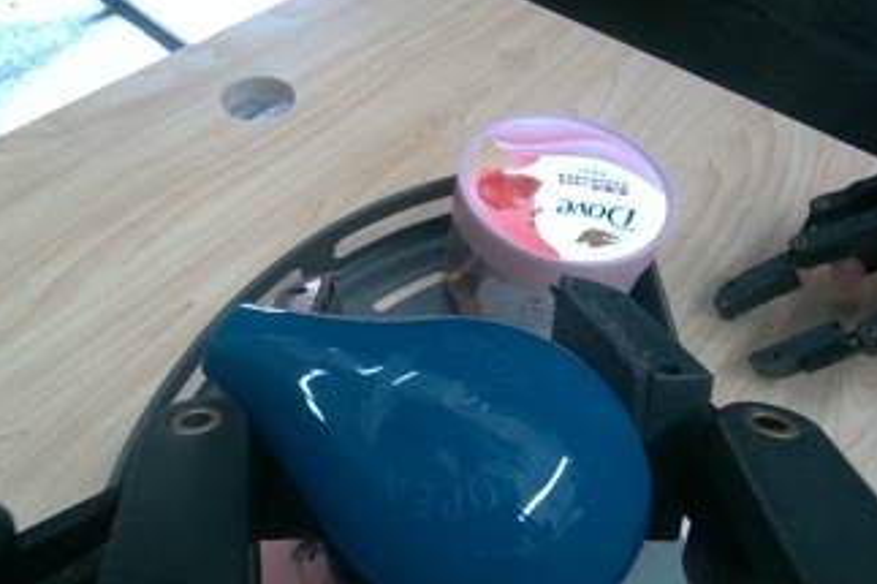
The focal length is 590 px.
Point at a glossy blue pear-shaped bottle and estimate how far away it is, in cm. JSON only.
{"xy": [452, 435], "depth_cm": 7.2}
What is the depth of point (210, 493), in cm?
6.1
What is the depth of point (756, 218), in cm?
35.9
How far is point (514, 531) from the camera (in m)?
0.067
